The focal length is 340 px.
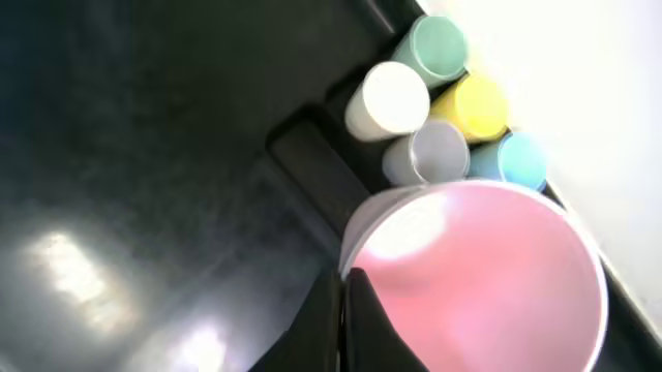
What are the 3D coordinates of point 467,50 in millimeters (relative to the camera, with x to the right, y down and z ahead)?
(168, -161, 391)

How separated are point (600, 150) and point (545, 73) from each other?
0.369 ft

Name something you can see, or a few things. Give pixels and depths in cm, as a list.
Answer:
- pink cup (486, 279): 12.8 cm

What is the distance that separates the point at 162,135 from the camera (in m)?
0.345

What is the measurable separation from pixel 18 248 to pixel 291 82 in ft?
1.023

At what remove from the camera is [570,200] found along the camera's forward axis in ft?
1.512

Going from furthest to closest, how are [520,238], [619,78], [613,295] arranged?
[613,295]
[619,78]
[520,238]

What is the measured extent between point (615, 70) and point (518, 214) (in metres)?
0.356

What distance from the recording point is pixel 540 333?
0.356 feet

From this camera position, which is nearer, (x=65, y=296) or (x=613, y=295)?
(x=65, y=296)

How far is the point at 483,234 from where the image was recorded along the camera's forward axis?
0.123 m

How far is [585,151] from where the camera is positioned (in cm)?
40.8

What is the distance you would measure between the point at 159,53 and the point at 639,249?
2.060 feet

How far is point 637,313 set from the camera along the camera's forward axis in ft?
1.581

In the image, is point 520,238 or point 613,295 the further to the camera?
point 613,295

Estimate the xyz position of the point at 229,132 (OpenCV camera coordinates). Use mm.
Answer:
(-104, -60, 369)

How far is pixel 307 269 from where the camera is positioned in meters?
0.380

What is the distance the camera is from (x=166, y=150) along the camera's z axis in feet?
1.129
